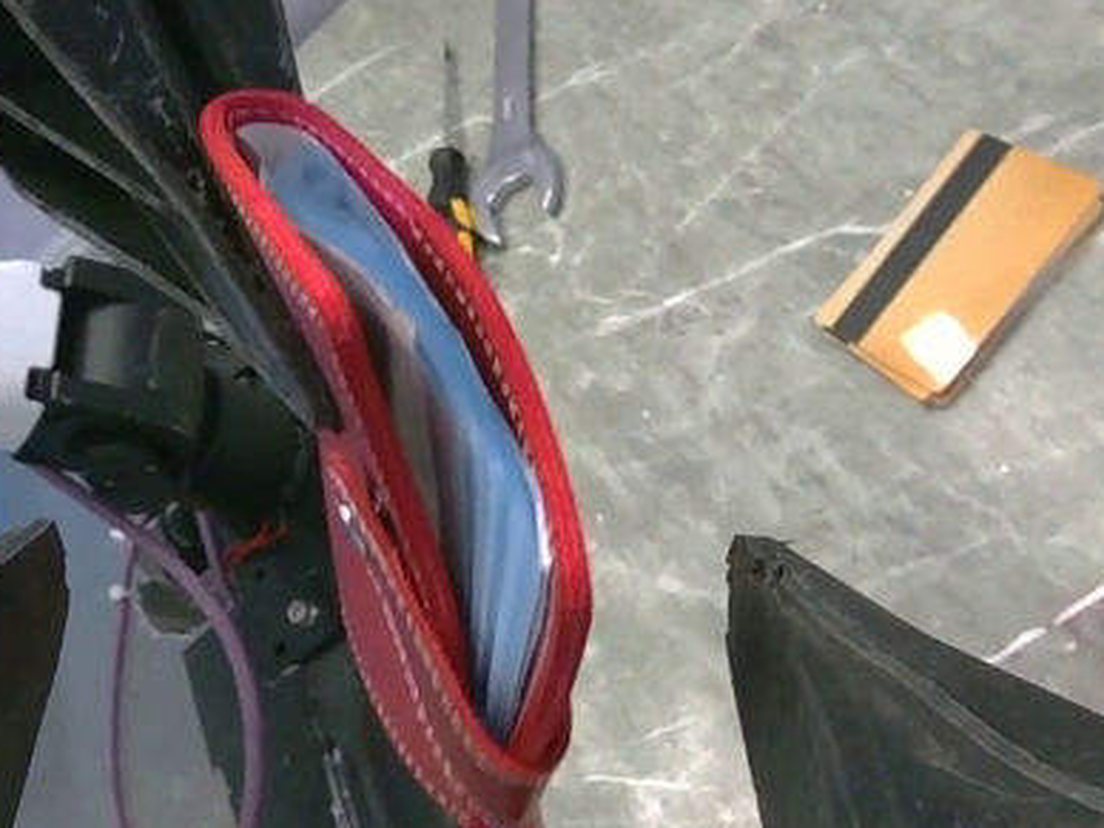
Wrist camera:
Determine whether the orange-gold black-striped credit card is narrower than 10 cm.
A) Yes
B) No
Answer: A
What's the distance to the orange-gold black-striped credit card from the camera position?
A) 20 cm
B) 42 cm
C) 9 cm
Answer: B
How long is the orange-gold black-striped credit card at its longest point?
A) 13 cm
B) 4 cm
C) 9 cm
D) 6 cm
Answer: C
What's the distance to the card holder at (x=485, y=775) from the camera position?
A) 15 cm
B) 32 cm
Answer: A
